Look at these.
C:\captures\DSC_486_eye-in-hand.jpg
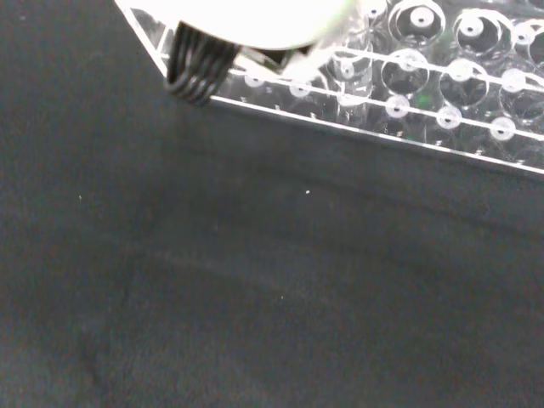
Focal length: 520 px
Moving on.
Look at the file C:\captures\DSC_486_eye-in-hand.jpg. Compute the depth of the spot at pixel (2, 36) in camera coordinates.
approx. 290 millimeters

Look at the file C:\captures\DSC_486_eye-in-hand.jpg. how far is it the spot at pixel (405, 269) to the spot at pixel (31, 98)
approx. 211 millimeters

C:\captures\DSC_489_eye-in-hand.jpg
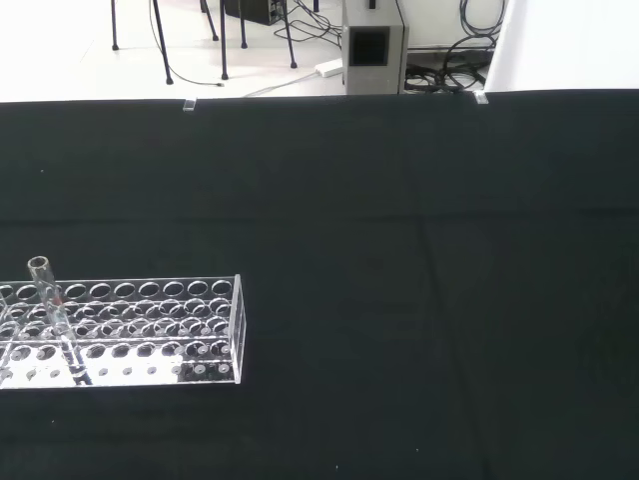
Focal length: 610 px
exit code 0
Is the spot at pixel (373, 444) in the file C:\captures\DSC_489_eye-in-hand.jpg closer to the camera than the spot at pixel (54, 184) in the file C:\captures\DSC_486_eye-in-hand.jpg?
no

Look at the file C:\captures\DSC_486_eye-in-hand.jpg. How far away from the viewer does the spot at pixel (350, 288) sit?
approx. 234 millimeters

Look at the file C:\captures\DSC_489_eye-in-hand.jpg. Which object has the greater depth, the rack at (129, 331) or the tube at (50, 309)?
the rack

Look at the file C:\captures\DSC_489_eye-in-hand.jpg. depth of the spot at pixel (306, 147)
approx. 953 millimeters

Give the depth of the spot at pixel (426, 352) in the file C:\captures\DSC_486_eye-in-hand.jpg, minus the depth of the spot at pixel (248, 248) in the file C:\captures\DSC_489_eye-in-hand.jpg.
-545 millimeters

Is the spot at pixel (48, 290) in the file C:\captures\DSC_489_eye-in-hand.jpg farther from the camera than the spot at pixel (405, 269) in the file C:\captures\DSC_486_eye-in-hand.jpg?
yes

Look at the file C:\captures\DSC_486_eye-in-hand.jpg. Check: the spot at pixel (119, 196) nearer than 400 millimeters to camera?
yes

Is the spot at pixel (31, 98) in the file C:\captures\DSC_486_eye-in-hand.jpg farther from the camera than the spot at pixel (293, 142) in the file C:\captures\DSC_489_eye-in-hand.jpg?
no

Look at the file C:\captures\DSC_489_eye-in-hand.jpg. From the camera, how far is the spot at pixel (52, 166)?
approx. 901 millimeters

